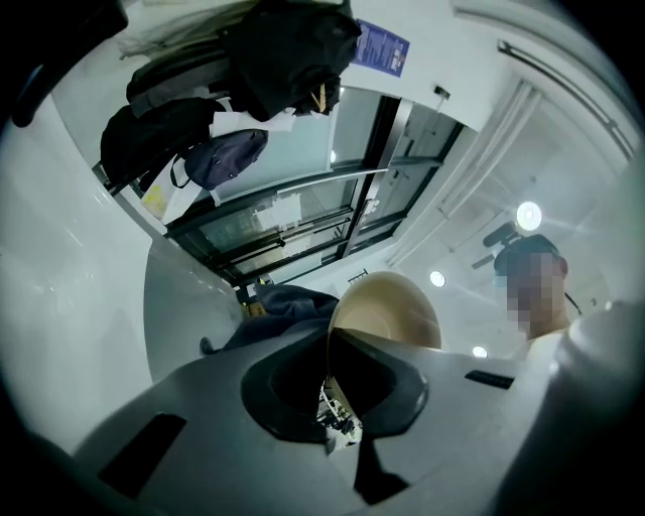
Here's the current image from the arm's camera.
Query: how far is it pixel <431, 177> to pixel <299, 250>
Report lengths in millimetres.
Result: 3248 mm
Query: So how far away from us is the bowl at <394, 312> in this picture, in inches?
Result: 5.0 in
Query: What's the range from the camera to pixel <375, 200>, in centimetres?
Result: 236.3 cm
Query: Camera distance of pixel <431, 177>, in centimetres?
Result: 275.4 cm
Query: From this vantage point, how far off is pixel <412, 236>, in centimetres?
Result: 418.2 cm
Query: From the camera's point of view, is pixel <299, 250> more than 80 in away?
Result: Yes
